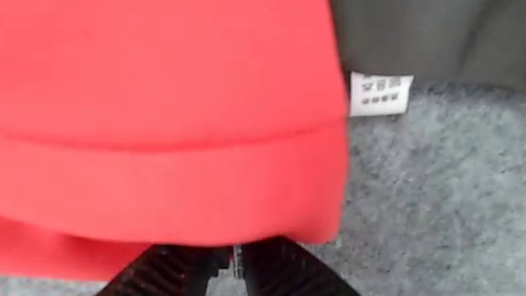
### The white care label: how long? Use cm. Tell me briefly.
About 1.5 cm, I think.

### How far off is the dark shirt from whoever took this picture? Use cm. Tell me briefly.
About 9.9 cm from the camera.

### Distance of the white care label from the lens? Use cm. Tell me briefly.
11.2 cm, roughly.

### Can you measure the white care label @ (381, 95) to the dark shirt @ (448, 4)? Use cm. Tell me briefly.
Roughly 2.6 cm.

